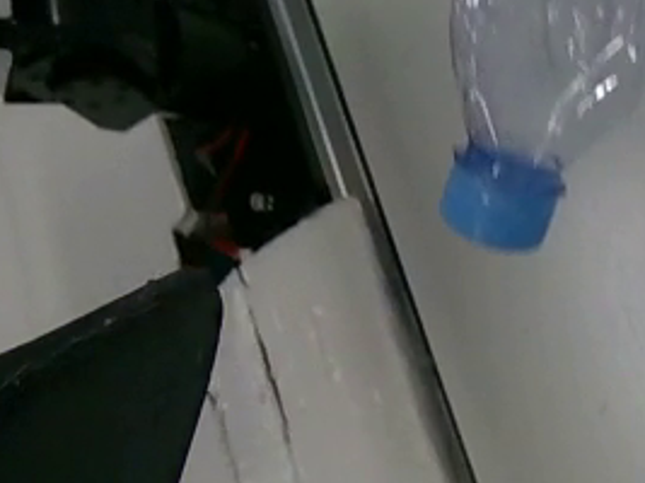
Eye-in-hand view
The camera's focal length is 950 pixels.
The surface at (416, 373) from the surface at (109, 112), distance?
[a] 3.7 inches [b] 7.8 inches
[b] 7.8 inches
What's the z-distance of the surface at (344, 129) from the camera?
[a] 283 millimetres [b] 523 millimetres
[b] 523 millimetres
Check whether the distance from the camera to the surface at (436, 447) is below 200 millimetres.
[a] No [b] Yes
[a] No
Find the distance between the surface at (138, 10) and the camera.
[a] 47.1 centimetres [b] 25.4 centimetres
[a] 47.1 centimetres
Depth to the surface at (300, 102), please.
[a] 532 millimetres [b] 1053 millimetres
[a] 532 millimetres
